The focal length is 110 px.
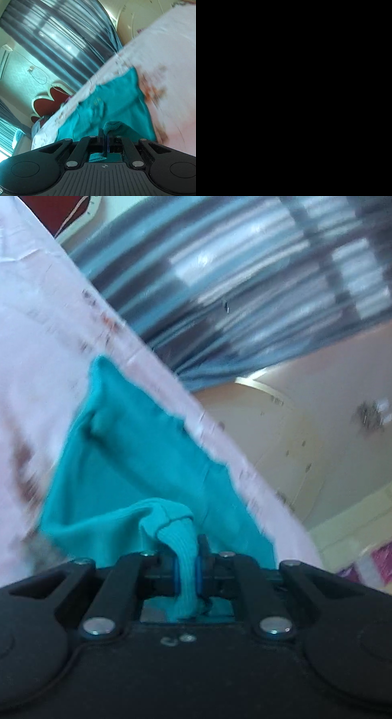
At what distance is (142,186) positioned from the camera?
0.04m

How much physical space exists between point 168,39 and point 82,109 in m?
0.55

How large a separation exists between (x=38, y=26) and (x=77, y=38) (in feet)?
2.41

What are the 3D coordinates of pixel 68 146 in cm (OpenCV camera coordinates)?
(-2.4, 3.8, 8.1)

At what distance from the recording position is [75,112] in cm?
64.8

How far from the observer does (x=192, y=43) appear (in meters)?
0.24

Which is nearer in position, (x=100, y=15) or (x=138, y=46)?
(x=138, y=46)

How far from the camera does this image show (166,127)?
7.50 inches

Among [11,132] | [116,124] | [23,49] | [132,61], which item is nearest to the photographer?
[116,124]

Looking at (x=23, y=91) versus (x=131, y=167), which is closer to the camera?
(x=131, y=167)

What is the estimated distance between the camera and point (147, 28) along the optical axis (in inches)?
24.66

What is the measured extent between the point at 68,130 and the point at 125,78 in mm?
386

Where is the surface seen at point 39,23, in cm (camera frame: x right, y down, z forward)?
(-96.9, -123.4, 135.3)

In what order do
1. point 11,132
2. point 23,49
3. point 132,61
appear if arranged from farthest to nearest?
point 11,132 → point 23,49 → point 132,61

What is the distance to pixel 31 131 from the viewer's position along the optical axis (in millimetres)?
2241

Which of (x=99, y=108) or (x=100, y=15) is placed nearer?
(x=99, y=108)

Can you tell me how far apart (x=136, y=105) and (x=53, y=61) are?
70.46 inches

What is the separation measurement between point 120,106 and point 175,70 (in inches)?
8.21

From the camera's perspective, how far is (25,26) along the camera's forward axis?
4.381ft

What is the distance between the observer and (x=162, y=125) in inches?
7.89

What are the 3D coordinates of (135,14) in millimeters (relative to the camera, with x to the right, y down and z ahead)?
(555, -1307, 1326)

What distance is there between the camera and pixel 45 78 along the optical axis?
2.01 m

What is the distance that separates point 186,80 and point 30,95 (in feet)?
8.75
